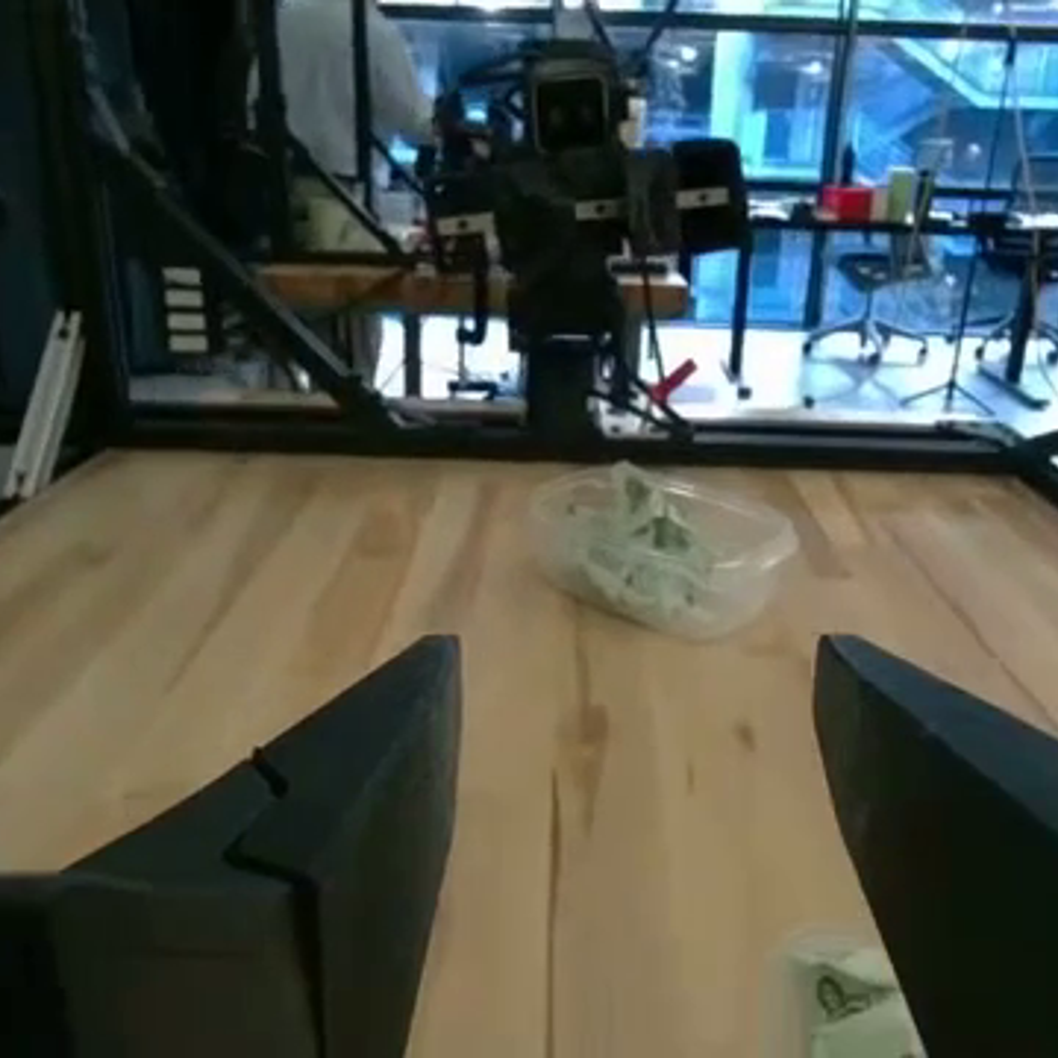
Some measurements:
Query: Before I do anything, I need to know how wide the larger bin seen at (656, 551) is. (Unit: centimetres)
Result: 14.0 cm.
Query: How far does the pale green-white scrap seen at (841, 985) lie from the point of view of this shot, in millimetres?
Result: 288 mm.
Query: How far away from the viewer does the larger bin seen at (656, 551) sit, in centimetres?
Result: 51.9 cm.
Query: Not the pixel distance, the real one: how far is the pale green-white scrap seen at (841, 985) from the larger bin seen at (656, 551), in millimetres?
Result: 265 mm.
